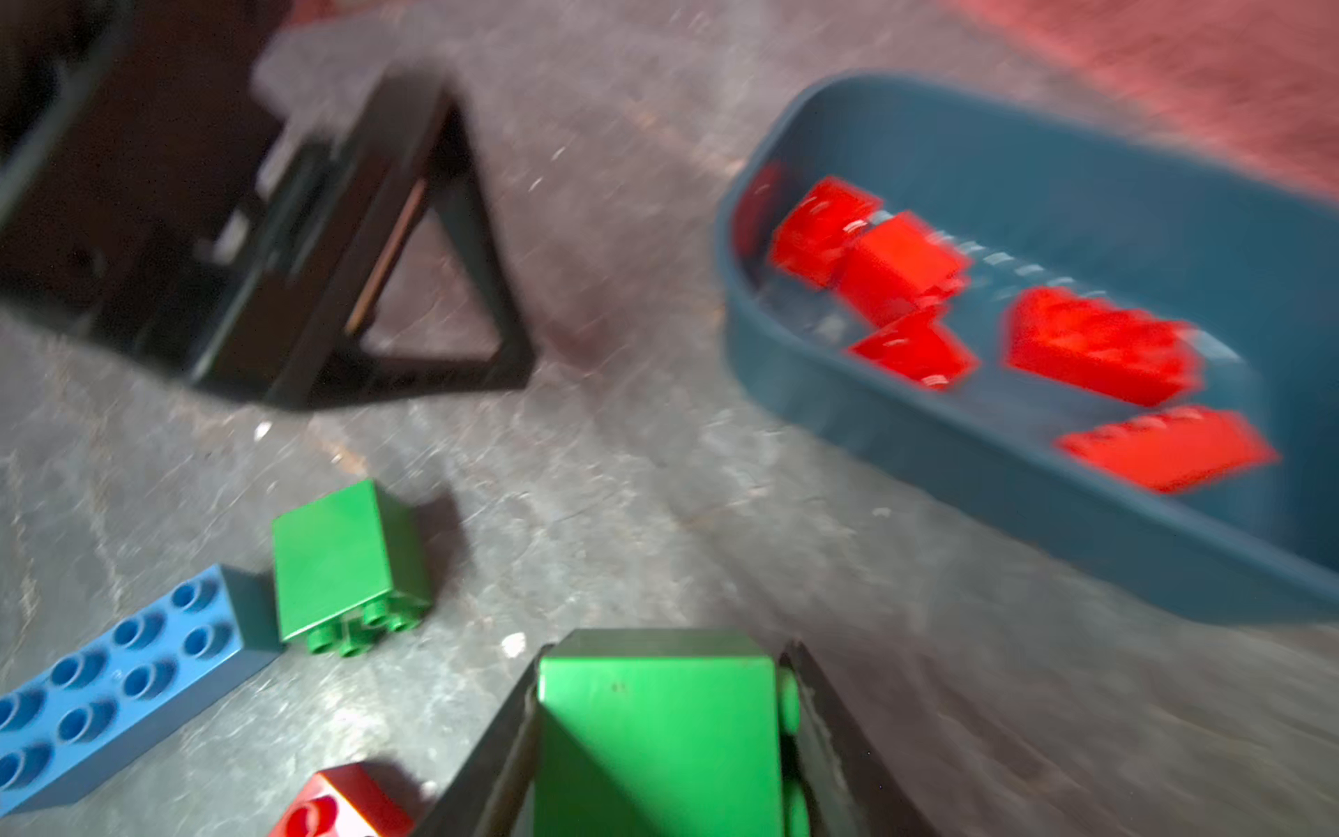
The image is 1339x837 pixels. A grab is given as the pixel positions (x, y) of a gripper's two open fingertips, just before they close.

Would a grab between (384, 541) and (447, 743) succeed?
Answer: No

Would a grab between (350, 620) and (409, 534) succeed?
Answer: No

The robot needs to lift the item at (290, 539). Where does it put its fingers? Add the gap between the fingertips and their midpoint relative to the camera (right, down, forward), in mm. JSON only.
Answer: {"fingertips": [[273, 655], [448, 489]], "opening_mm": 72, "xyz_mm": [-106, 54, 170]}

